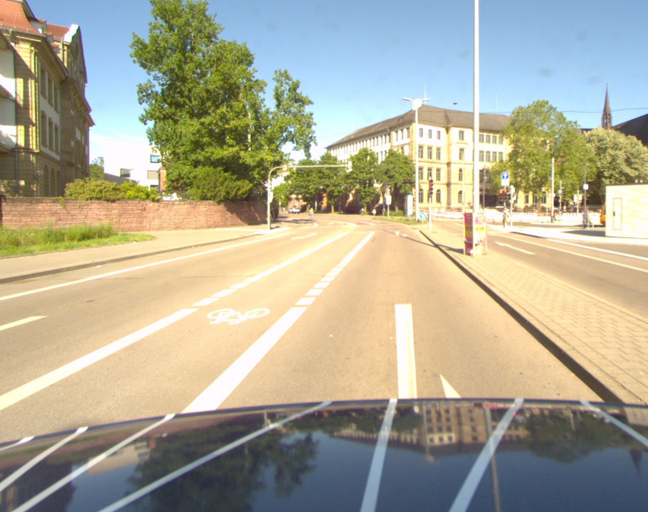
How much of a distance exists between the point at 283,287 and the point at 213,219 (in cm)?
2569

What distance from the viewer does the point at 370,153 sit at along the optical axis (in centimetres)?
7708

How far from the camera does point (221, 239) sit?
22921 millimetres

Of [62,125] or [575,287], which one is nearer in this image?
[575,287]

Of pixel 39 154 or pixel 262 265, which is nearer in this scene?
pixel 262 265

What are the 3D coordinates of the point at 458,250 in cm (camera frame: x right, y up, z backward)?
(484, 16, -1259)

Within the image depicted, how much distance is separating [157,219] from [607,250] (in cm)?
2791

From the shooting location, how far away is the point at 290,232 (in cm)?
2944

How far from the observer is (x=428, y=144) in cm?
7292

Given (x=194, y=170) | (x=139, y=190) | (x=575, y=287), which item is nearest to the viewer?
(x=575, y=287)

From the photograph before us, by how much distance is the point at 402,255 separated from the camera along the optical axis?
13.0 meters

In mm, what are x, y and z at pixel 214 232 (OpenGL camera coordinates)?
(-7376, 1805, -28505)

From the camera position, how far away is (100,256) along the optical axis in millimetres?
15368

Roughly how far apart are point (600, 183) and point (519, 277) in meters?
70.0

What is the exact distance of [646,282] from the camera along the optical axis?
731 centimetres

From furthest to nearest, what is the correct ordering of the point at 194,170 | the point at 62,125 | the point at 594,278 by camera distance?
1. the point at 62,125
2. the point at 194,170
3. the point at 594,278

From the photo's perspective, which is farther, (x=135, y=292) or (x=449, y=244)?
(x=449, y=244)

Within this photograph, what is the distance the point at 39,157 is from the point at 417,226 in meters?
31.8

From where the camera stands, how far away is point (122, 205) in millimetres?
27247

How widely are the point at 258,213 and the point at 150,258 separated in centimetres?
2388

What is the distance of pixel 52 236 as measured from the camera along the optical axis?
17.7m

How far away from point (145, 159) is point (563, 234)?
83518mm

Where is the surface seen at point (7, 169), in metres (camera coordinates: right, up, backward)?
(-24.05, 7.11, -33.79)
